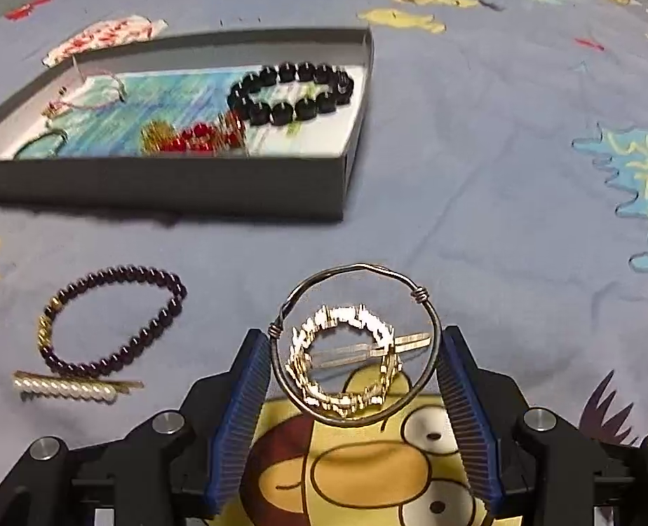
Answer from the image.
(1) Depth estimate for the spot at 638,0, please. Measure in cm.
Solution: Approximately 64.2 centimetres.
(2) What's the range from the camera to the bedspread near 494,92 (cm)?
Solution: Approximately 28.9 centimetres.
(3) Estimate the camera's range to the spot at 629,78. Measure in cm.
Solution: Approximately 32.7 centimetres.
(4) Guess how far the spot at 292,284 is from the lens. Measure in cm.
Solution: Approximately 17.4 centimetres.
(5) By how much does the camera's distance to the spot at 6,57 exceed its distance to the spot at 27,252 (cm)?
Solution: Approximately 23.8 centimetres.
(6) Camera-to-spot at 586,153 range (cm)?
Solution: Approximately 23.5 centimetres.
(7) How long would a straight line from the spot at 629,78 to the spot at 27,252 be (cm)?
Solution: Approximately 52.3 centimetres.
